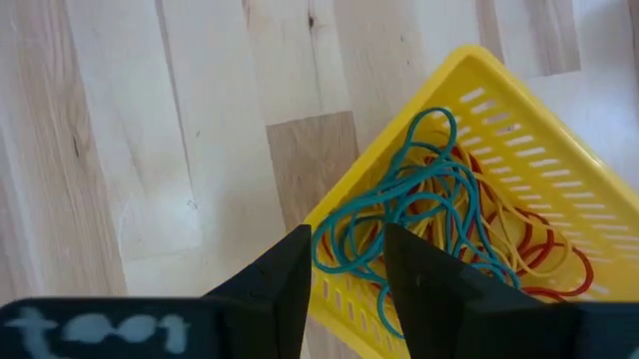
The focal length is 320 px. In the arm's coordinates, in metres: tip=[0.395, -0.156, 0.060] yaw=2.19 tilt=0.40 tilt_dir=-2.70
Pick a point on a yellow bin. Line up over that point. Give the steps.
Yellow bin: at (549, 173)
Going straight down, the gripper lands at: (337, 227)
Offset right in the picture ≈ 0.090 m
Offset up in the picture ≈ 0.024 m
Picture right, in the arm's axes = (cos(yaw), sin(yaw)) = (cos(2.19), sin(2.19)) = (-0.580, 0.814)
Picture up, in the arm's axes = (-sin(yaw), cos(yaw)) = (-0.814, -0.580)
Move = offset right · picture right + offset up · picture up = 0.090 · (-0.580, 0.814) + 0.024 · (-0.814, -0.580) = (-0.072, 0.059) m
New position = tip + move = (0.395, -0.156) + (-0.072, 0.059) = (0.323, -0.097) m
Length of the move = √((-0.072)² + 0.059²) = 0.093 m
Lined up already (within 0.02 m)? 0.093 ≥ 0.02, so no
